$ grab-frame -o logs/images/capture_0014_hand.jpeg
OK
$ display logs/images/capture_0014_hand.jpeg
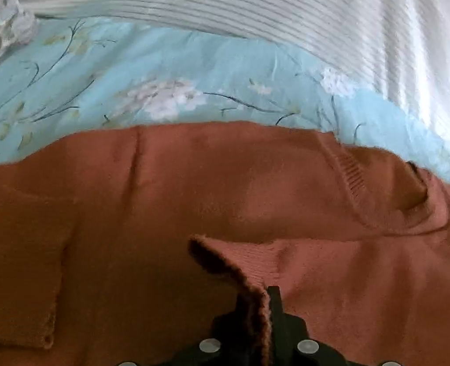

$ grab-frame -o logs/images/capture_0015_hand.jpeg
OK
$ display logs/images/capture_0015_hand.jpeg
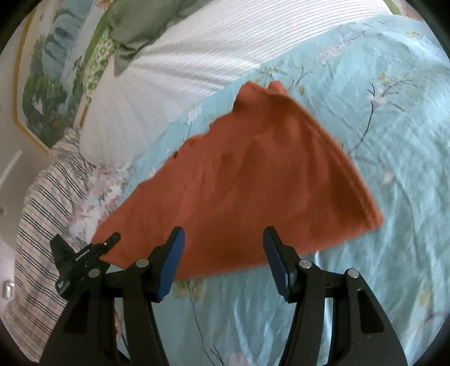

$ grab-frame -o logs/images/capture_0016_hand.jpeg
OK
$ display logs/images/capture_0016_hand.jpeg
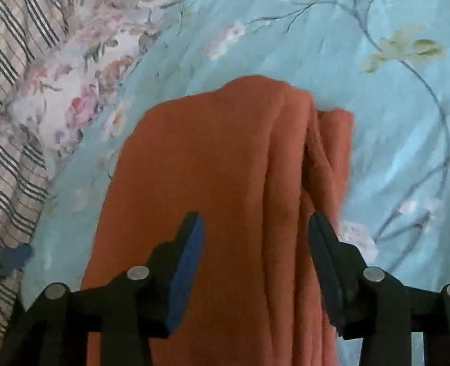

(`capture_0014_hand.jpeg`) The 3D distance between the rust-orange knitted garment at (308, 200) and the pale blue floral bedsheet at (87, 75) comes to 0.234 metres.
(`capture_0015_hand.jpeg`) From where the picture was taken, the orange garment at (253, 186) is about 0.196 metres away.
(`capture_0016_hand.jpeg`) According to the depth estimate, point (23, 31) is 0.491 metres from the camera.
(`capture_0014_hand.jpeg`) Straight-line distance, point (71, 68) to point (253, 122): 0.198 metres.
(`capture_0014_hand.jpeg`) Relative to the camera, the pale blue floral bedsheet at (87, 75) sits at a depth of 0.231 metres.
